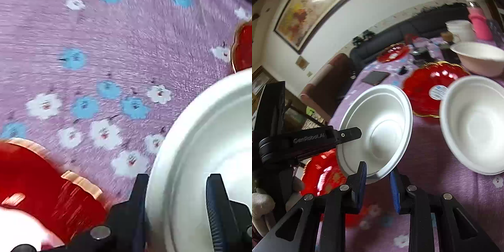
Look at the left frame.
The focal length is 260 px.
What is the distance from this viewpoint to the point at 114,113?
214mm

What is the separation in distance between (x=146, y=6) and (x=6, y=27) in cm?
15.3

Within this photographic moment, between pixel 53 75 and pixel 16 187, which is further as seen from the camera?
pixel 53 75

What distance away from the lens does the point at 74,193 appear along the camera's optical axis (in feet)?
0.49

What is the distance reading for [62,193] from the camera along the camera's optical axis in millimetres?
151

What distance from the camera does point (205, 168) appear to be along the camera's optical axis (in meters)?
0.13

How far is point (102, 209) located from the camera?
142 millimetres

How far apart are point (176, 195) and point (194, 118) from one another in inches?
1.41

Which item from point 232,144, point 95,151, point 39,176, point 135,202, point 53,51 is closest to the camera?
point 135,202

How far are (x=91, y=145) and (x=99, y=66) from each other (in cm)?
7.3

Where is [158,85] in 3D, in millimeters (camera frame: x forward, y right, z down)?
(230, 29, -36)

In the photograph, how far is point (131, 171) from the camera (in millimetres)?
197

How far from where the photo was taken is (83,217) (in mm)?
147

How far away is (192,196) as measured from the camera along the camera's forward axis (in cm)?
12.2

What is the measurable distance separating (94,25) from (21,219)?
7.29 inches

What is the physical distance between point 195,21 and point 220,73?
7.1 cm

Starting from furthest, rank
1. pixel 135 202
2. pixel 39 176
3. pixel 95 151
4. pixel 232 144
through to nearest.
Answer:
pixel 95 151 → pixel 39 176 → pixel 232 144 → pixel 135 202

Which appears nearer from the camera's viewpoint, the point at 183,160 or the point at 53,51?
the point at 183,160

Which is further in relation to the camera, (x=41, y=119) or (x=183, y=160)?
(x=41, y=119)

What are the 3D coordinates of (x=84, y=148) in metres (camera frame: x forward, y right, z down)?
(0.200, -0.032, 0.017)

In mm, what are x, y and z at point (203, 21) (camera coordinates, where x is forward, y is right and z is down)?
(271, 84, -118)

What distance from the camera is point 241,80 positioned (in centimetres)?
10.8

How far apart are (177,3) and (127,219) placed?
26.2 centimetres
